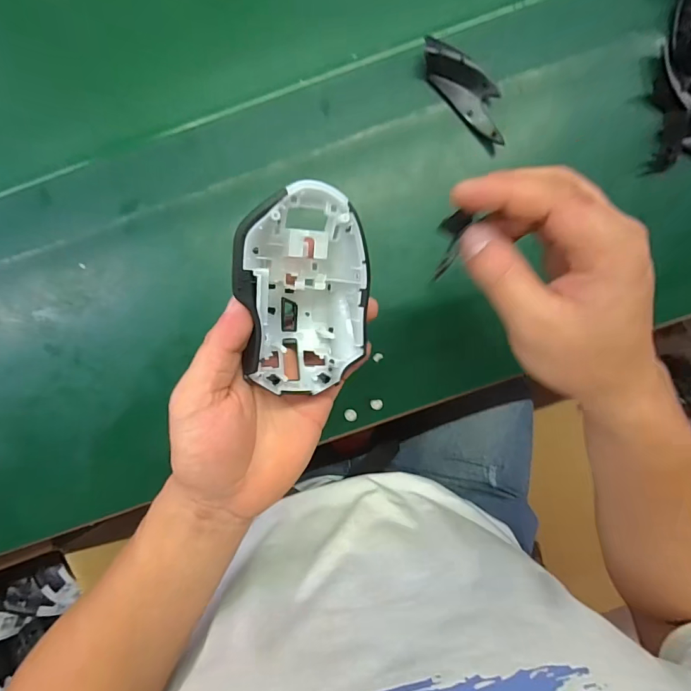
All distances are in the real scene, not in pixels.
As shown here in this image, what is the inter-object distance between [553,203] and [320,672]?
0.268 meters

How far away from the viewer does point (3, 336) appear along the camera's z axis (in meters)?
0.373

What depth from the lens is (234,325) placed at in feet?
0.745

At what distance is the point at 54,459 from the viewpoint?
0.386 meters

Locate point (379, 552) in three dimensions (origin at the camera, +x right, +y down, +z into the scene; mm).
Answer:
(27, 165, 329)

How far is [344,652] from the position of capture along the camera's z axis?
230mm

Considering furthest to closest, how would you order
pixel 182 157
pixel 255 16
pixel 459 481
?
pixel 255 16
pixel 459 481
pixel 182 157

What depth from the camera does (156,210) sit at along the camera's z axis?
0.374 metres

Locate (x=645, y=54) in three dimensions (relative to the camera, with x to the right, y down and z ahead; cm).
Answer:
(24.6, -23.8, 37.2)

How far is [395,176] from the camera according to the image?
38.2 centimetres

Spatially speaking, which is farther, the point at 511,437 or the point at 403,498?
the point at 511,437

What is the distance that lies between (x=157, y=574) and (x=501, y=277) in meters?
0.276

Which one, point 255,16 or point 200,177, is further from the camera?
point 255,16

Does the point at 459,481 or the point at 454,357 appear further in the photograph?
the point at 459,481

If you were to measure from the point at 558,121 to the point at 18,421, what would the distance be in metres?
0.550

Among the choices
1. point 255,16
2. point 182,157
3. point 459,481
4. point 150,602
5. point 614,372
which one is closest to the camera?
point 614,372

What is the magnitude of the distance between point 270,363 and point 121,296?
21.0cm

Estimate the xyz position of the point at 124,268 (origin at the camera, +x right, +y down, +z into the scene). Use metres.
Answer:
(-0.197, -0.068, 0.378)

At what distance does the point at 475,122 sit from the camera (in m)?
0.374

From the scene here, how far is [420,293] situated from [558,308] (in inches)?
7.27

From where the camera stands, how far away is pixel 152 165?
368mm

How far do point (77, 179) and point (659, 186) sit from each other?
1.659 ft

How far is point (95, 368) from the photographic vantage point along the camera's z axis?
384mm
